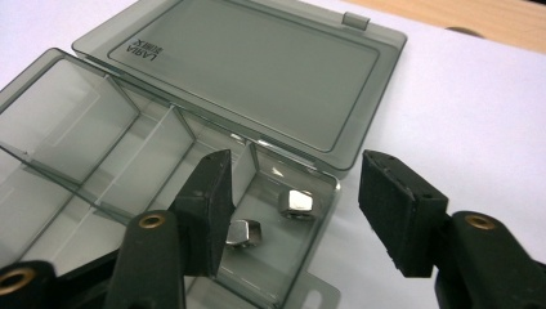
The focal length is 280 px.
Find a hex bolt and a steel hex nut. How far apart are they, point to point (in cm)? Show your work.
Hex bolt: pixel (245, 228), depth ≈ 14.0 cm
Steel hex nut: pixel (298, 206), depth ≈ 14.8 cm
Difference across the image ≈ 2.9 cm
Depth difference = 14.8 - 14.0 = 0.8 cm
Straight-line distance = √(difference across the image² + depth difference²) = √(2.9² + 0.8²) = 3.0 cm
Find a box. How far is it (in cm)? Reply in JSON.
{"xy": [204, 76], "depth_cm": 20.2}
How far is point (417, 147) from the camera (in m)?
0.181
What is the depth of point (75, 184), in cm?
17.3
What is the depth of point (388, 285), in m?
0.149
